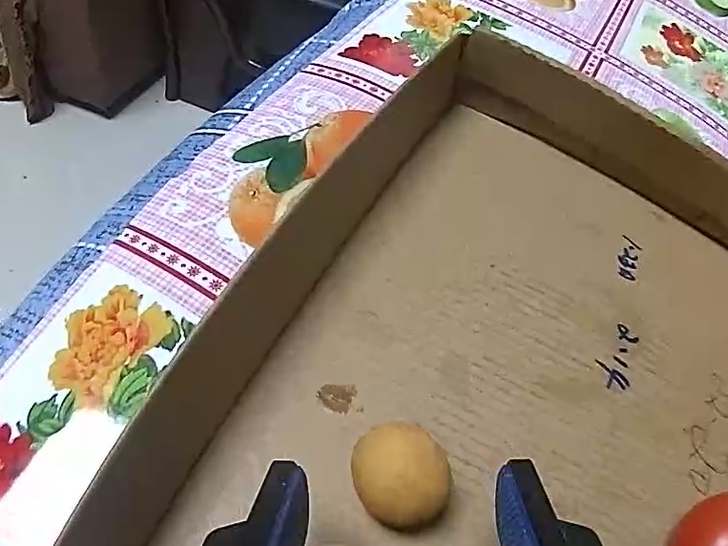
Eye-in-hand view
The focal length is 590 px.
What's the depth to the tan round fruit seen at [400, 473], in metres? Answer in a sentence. From the viewpoint of this photo, the tan round fruit seen at [400, 473] is 0.146 metres away.
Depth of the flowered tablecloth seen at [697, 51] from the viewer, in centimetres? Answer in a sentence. In camera coordinates, the flowered tablecloth seen at [697, 51] has a depth of 33.9 centimetres.
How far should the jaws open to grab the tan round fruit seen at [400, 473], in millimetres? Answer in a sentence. From the image, the width of the tan round fruit seen at [400, 473] is estimated at 26 millimetres.
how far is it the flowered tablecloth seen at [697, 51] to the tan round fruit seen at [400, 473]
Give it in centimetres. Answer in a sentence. The actual distance between the flowered tablecloth seen at [697, 51] and the tan round fruit seen at [400, 473] is close to 36.3 centimetres.
